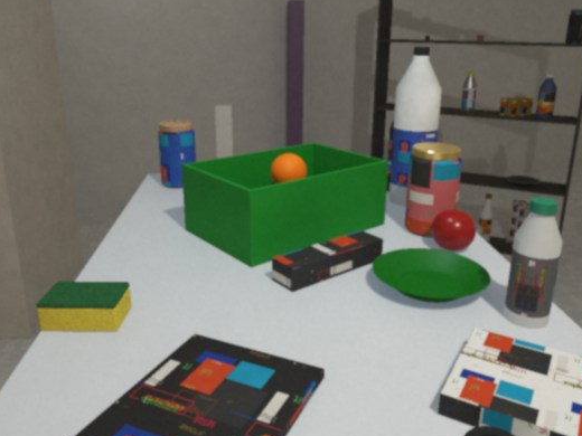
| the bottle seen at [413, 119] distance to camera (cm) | 103.3 |
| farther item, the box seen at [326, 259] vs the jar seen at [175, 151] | jar |
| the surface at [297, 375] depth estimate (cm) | 55.1 |
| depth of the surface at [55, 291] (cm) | 66.4 |
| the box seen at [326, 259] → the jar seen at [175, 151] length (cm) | 54.0 |
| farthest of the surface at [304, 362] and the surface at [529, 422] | surface at [304, 362] |
